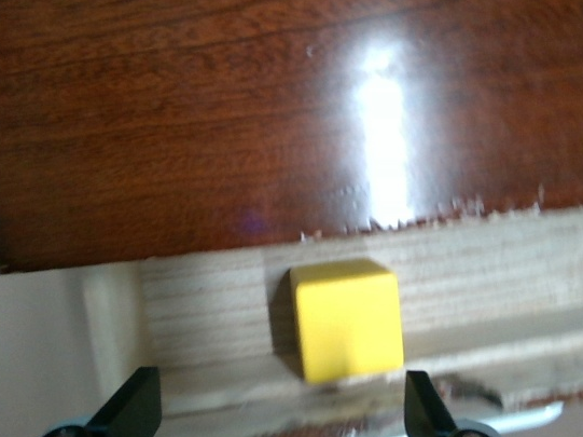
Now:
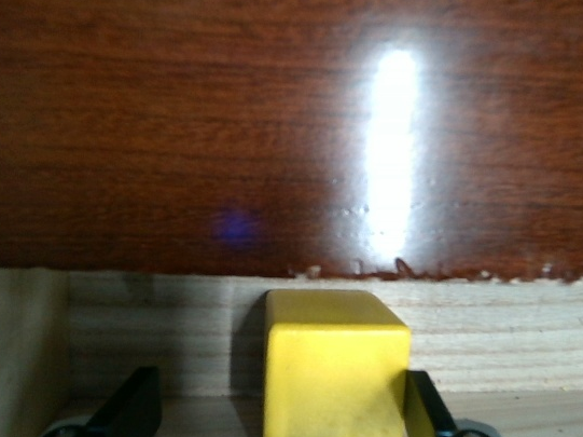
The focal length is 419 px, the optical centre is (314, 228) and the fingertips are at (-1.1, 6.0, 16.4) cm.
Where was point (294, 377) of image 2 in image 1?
[318, 319]
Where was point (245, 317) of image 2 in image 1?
[276, 291]
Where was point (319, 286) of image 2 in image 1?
[327, 258]
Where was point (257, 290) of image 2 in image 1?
[282, 269]
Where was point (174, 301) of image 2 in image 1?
[221, 286]
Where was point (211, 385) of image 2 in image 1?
[259, 346]
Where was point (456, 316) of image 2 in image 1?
[438, 266]
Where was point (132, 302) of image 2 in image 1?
[190, 292]
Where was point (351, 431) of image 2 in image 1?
[366, 352]
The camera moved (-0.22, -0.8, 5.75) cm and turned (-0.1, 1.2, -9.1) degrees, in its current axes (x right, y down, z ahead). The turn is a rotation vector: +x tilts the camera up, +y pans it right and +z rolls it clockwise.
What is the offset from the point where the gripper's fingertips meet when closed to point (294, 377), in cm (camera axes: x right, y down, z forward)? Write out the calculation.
Same point in image 1: (318, 319)
Lens distortion: small
Without the rotation = (318, 319) rotated by (0.1, -1.2, 9.1) degrees = (295, 317)
Shift in y = 317 - 377 = -60 px
Pixels from centre = 317 - 228 = 89 px
Depth = (focal length * move down - pixels from centre * move ahead) / shift = (419 * (-0.8) - 89 * 5.75) / (-60) = (-335.2 - 511.75) / (-60) = -846.95 / (-60) = 14.1 cm
Right of the camera = (x - centre x) * depth / focal length = (294 - 314) * 14.1 / 419 = -0.7 cm
Down from the camera = (y - centre y) * depth / focal length = (377 - 228) * 14.1 / 419 = 5.0 cm
Offset = (right, down, depth) - fingertips = (-0.7, 5.0, 14.1) - (-1.1, 6.0, 16.4) = (0.4, -1.0, -2.3) cm
Is that point where the fingertips would close? maybe
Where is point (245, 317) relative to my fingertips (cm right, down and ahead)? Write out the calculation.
Same point in image 1: (276, 291)
Lens distortion: small
Without the rotation = (276, 291) rotated by (0.1, -1.2, 9.1) degrees = (258, 283)
Shift in y = 283 - 317 = -34 px
Pixels from centre = 283 - 228 = 55 px
Depth = (focal length * move down - pixels from centre * move ahead) / shift = (419 * (-0.8) - 55 * 5.75) / (-34) = (-335.2 - 316.25) / (-34) = -651.45 / (-34) = 19.2 cm
Right of the camera = (x - centre x) * depth / focal length = (245 - 314) * 19.2 / 419 = -3.2 cm
Down from the camera = (y - centre y) * depth / focal length = (317 - 228) * 19.2 / 419 = 4.1 cm
Offset = (right, down, depth) - fingertips = (-3.2, 4.1, 19.2) - (-1.1, 6.0, 16.4) = (-2.1, -1.9, 2.8) cm
Is that point where the fingertips would close? no
